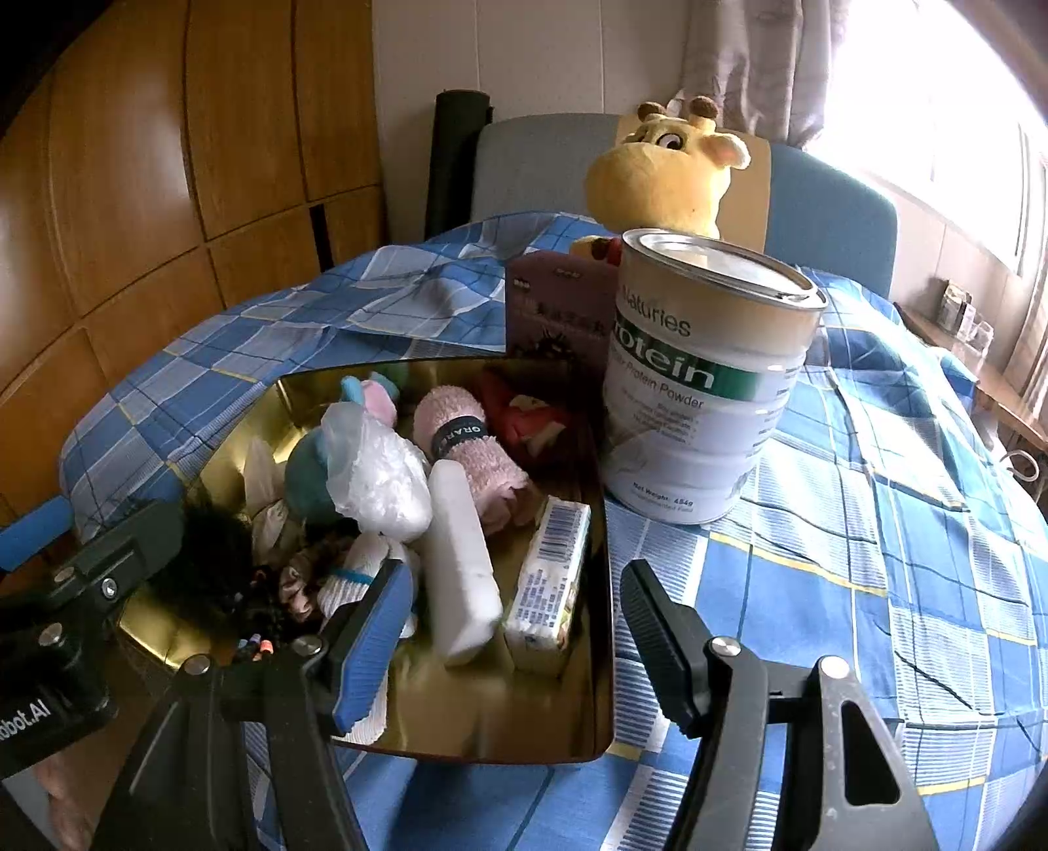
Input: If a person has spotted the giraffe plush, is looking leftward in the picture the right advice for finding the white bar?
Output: yes
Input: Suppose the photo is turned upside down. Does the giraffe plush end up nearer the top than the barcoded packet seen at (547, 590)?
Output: no
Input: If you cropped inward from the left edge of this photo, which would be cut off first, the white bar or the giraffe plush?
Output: the white bar
